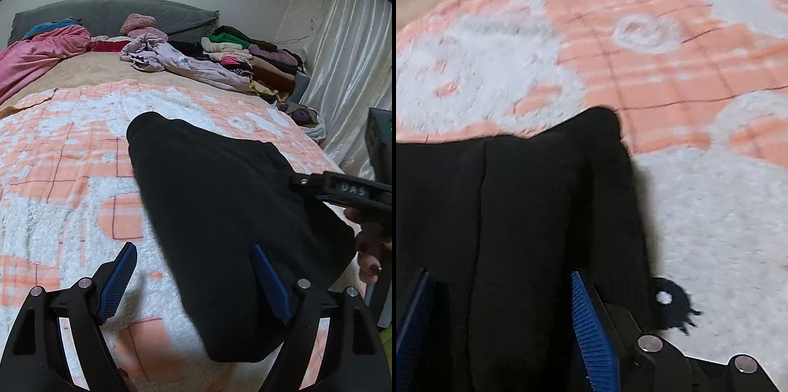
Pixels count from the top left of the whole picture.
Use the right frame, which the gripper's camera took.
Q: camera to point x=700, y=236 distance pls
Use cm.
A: Maybe 16.7 cm.
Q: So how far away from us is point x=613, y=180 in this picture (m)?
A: The camera is 0.166 m from point x=613, y=180.
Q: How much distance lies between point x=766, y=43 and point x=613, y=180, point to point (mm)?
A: About 207 mm.
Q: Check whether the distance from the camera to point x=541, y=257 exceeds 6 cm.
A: yes
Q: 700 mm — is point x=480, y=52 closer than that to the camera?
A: yes
